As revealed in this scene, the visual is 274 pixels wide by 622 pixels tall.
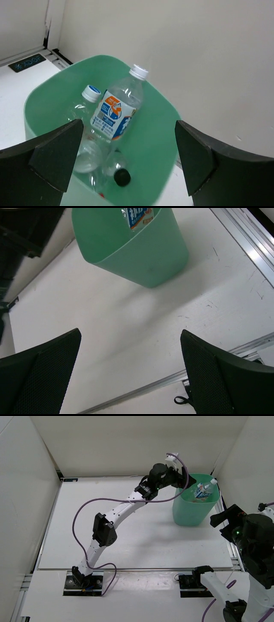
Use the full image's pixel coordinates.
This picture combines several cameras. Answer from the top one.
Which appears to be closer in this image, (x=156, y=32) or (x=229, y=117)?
(x=156, y=32)

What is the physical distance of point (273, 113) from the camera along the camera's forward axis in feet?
1.438

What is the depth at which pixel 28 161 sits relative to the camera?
75 mm

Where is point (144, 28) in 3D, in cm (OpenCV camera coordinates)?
(3.0, -20.9, 46.2)

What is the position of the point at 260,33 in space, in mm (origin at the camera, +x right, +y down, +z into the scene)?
(275, -153, 360)

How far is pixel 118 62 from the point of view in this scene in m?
0.289

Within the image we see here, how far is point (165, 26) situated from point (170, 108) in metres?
0.250

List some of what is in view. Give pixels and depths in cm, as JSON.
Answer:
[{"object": "plain bottle", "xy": [91, 93], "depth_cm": 29.7}, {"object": "blue-white labelled bottle", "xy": [116, 112], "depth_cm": 27.8}, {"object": "dark-capped bottle", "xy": [122, 176], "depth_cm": 35.2}, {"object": "bin", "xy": [156, 137], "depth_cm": 32.7}]

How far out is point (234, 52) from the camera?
1.315 feet

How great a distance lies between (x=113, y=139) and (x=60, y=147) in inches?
7.77

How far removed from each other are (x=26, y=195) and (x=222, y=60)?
0.466 metres

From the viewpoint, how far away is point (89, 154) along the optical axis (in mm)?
332

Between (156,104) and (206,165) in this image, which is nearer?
(206,165)

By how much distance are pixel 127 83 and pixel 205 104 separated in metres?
0.320

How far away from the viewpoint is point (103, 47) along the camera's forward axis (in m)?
0.553

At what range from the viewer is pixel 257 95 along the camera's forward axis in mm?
430

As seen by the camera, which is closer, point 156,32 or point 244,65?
point 244,65

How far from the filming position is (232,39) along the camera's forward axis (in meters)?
0.388
